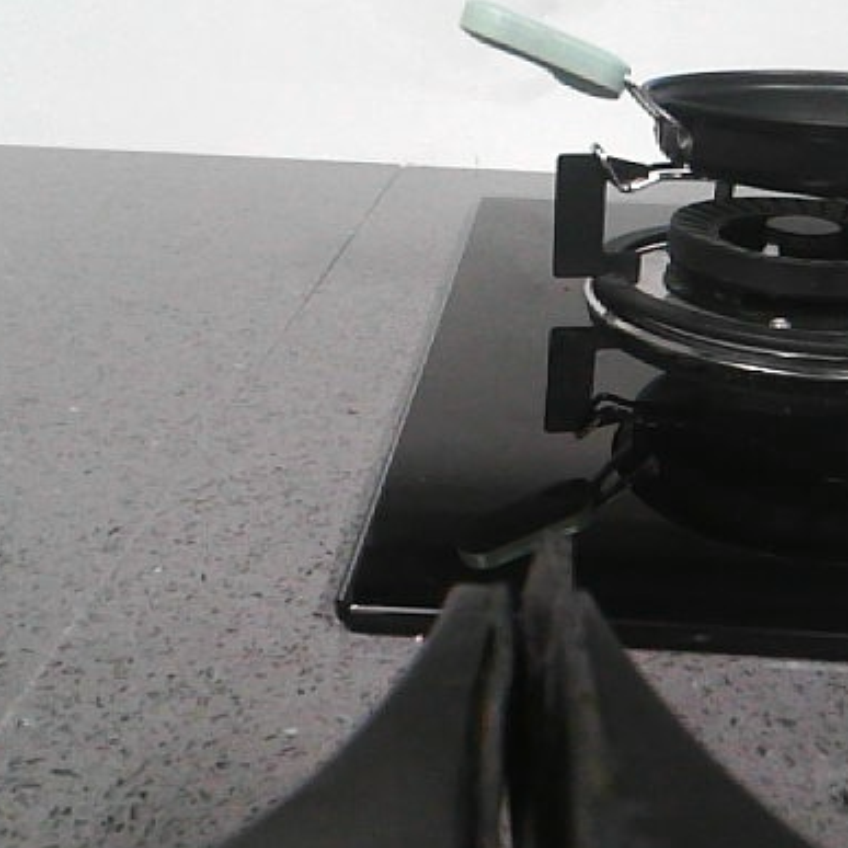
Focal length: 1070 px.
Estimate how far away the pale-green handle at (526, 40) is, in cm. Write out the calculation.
True span ≈ 6.2 cm
Opposite edges: (464, 14), (625, 83)
Apparent span = √((625 − 464)² + (83 − 14)²) = 175 px
Depth = focal length × true span / apparent span = 1070 × 6.2 / 175 = 37.9 cm
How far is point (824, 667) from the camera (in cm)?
24.3
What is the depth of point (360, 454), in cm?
33.3
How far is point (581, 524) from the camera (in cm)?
29.1
